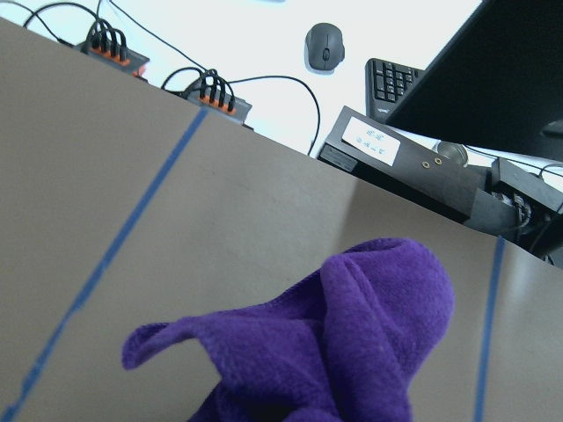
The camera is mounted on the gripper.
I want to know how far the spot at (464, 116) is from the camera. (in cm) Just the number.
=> 48.0
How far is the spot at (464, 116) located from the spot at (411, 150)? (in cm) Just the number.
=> 12.3
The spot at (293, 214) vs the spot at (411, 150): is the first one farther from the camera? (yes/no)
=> No.
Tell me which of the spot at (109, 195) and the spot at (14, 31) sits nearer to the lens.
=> spot at (109, 195)
